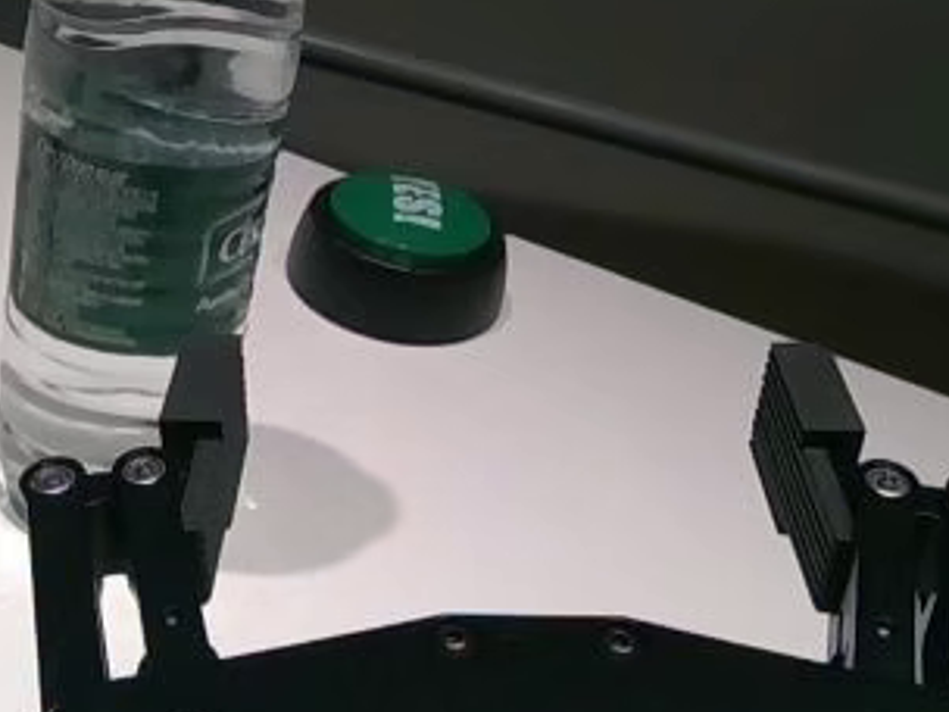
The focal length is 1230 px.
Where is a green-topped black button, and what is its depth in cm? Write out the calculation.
Location: (398, 254)
Edges: (291, 257), (504, 257)
Size in the image = 504 - 291 = 213 px
Actual size: about 8.1 cm
Depth = focal length * actual size / size in the image = 1230 * 8.1 / 213 = 46.8 cm
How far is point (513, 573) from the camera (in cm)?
36.3
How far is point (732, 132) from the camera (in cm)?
99.6
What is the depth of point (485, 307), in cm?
47.1
